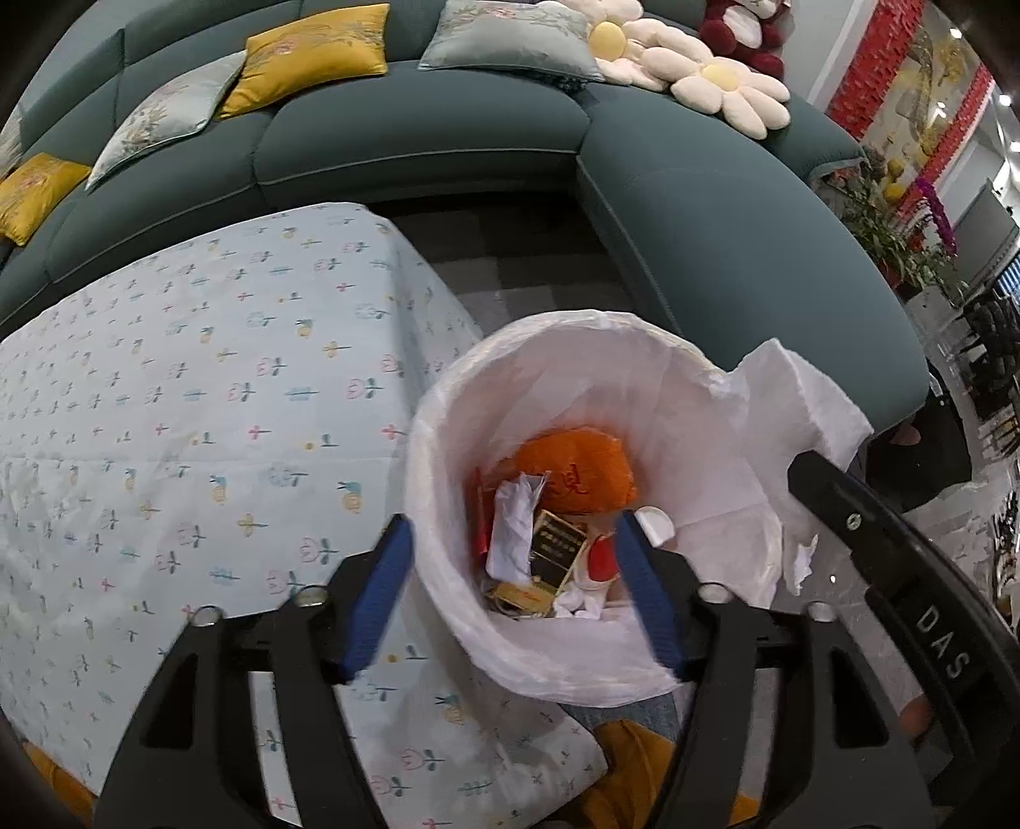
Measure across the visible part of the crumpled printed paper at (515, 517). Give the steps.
Physical size ≈ 10.0 cm
Endpoints: (506, 582), (521, 475)
Apparent size = √((521 - 506)² + (582 - 475)²) = 108 px
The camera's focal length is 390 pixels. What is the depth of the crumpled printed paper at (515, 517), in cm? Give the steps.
Depth = focal length · physical size / apparent size = 390 · 10.0 / 108 = 36.1 cm
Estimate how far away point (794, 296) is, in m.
0.448
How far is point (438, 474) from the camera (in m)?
0.206
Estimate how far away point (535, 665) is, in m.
0.158
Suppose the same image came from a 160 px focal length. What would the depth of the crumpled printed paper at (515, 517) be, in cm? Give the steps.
Depth = focal length · physical size / apparent size = 160 · 10.0 / 108 = 14.8 cm
